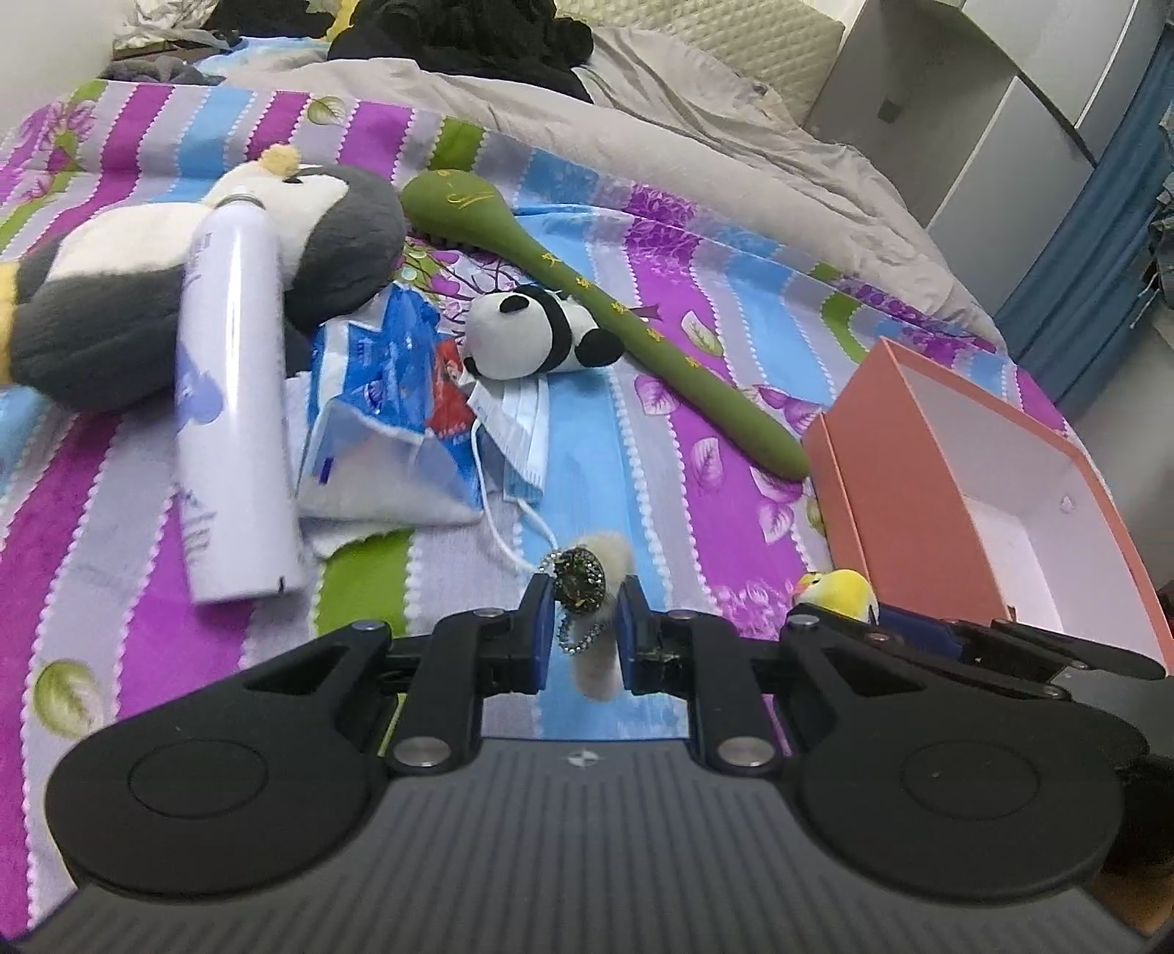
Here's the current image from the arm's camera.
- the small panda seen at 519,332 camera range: 0.340 m
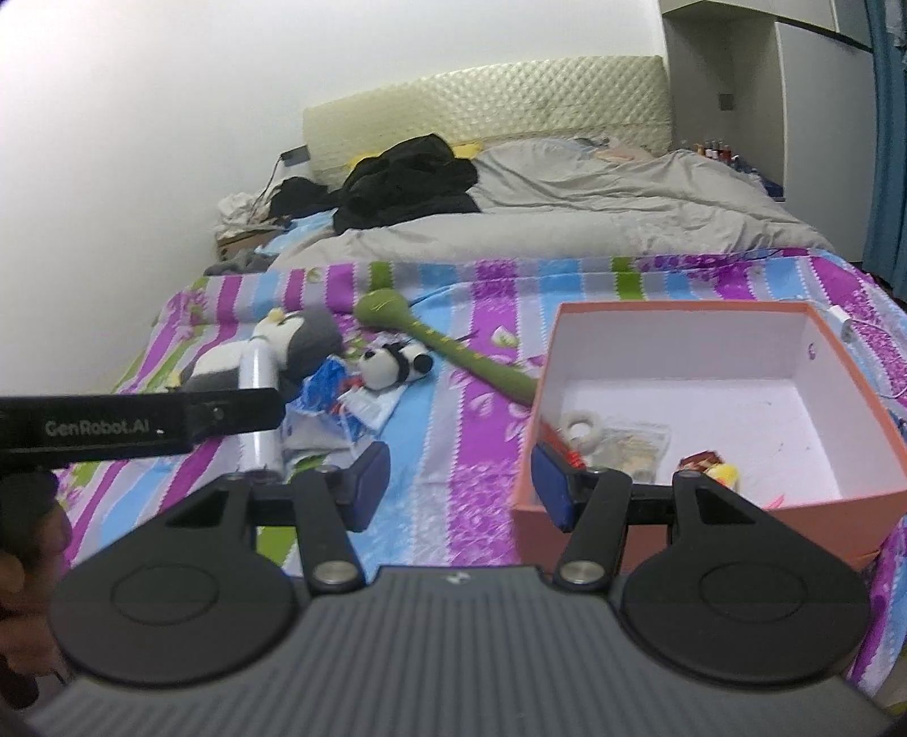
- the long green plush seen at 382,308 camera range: 0.748 m
